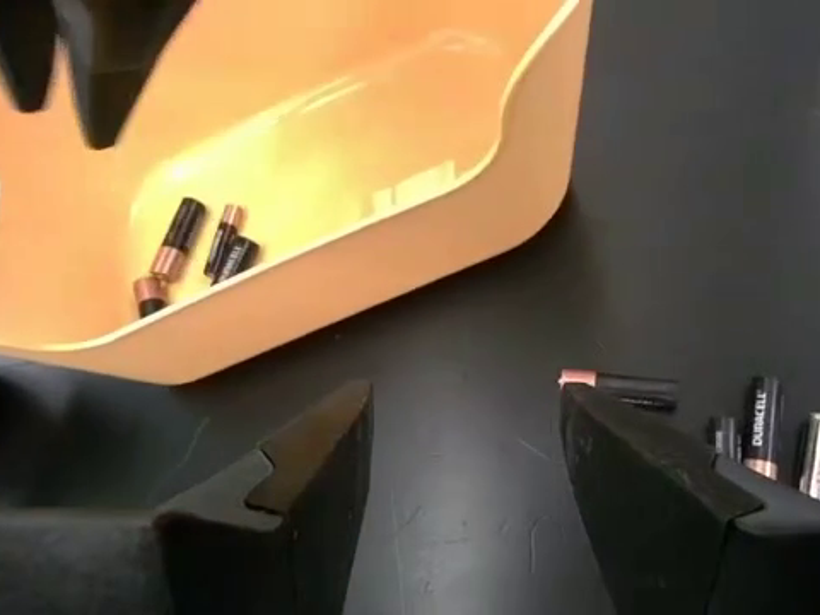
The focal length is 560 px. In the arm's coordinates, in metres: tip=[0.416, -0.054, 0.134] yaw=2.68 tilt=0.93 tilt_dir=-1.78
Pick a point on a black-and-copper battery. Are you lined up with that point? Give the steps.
Black-and-copper battery: at (766, 393)
Spot straight below the gripper: (555, 526)
Offset right in the image: about 0.083 m
Offset up in the image: about 0.039 m
Image right, in the arm's axes = (cos(yaw), sin(yaw)) = (cos(2.68), sin(2.68)) = (-0.895, 0.445)
Image up, in the arm's axes = (-sin(yaw), cos(yaw)) = (-0.445, -0.895)
Move = offset right * image right + offset up * image up = 0.083 * (-0.895, 0.445) + 0.039 * (-0.445, -0.895) = (-0.092, 0.002) m
Goal = tip + move = (0.416, -0.054) + (-0.092, 0.002) = (0.324, -0.052) m
Distance to move = sqrt((-0.092)^2 + 0.002^2) = 0.092 m
Lined up (within 0.02 m)? 0.092 >= 0.02, so no
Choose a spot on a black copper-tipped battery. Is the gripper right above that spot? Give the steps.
Black copper-tipped battery: at (228, 231)
Spot straight below the gripper: (555, 526)
Offset right in the image: about -0.160 m
Offset up in the image: about 0.162 m
Image right, in the arm's axes = (cos(yaw), sin(yaw)) = (cos(2.68), sin(2.68)) = (-0.895, 0.445)
Image up, in the arm's axes = (-sin(yaw), cos(yaw)) = (-0.445, -0.895)
Move = offset right * image right + offset up * image up = -0.160 * (-0.895, 0.445) + 0.162 * (-0.445, -0.895) = (0.071, -0.216) m
Goal = tip + move = (0.416, -0.054) + (0.071, -0.216) = (0.487, -0.270) m
Distance to move = sqrt(0.071^2 + (-0.216)^2) = 0.227 m
Lined up (within 0.02 m)? 0.227 >= 0.02, so no
